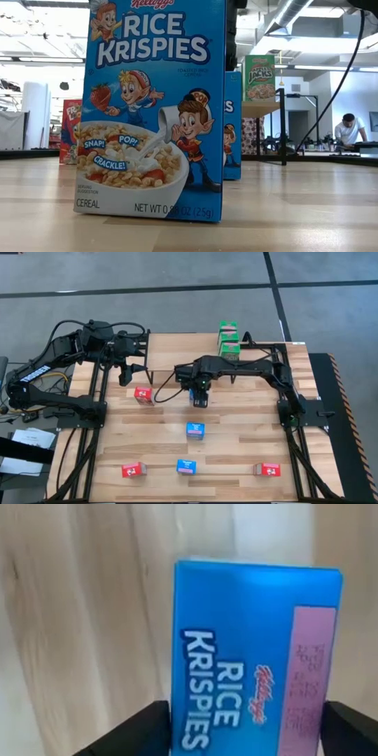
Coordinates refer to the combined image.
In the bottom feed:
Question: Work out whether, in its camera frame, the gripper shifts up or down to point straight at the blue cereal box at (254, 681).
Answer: up

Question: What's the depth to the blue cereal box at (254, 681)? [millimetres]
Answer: about 102 millimeters

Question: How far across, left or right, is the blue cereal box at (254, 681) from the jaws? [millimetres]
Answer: 1 millimeter right

